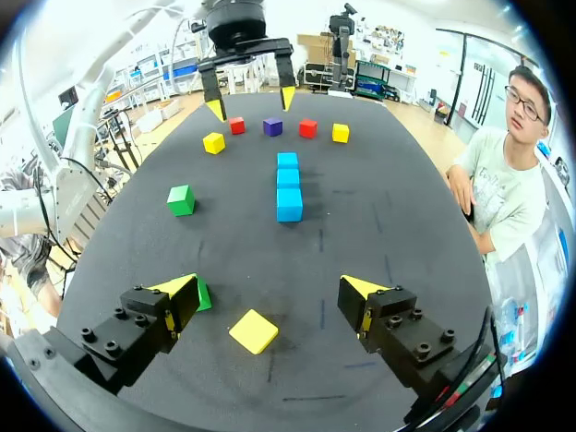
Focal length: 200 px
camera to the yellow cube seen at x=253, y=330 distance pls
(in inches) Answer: I'd say 5.4 inches.
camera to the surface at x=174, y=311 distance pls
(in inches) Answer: I'd say 2.7 inches.
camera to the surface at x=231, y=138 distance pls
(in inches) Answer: I'd say 15.2 inches.
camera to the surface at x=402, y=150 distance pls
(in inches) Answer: I'd say 15.0 inches.
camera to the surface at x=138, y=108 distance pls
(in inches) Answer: I'd say 112.0 inches.
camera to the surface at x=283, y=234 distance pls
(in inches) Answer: I'd say 9.3 inches.
